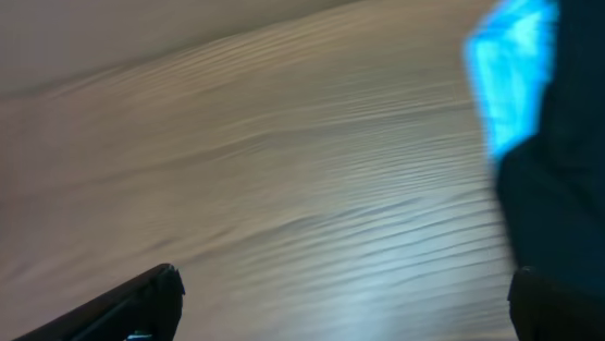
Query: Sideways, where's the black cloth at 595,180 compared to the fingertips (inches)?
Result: Looks like 8 in to the right.
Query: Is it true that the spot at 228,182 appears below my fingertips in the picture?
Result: No.
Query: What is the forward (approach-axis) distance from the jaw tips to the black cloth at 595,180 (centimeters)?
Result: Roughly 17 cm.
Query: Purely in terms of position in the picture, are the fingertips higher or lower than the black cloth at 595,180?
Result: The fingertips are lower in the picture.
